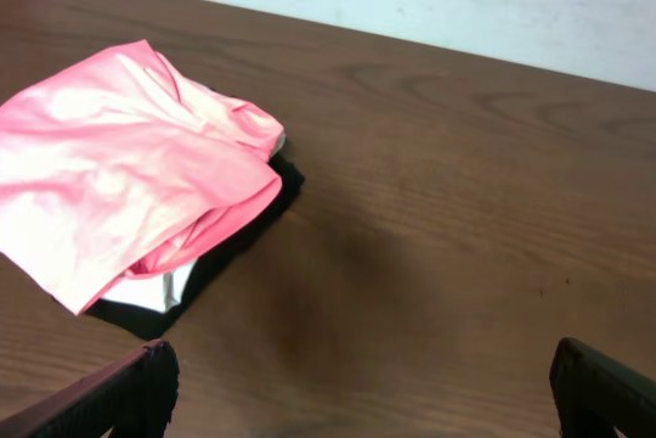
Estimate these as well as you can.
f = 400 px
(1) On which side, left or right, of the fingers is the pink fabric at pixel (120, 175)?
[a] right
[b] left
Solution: b
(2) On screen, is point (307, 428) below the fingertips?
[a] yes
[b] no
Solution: a
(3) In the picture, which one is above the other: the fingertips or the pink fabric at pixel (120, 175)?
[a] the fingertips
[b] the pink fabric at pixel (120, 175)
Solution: b
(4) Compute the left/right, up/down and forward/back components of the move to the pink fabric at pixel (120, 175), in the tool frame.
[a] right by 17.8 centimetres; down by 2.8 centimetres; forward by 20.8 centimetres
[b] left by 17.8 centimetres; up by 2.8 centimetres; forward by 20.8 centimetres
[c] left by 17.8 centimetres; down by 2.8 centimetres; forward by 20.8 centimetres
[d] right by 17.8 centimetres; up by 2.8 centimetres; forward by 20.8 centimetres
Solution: c
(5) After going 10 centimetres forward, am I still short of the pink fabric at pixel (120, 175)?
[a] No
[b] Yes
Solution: b
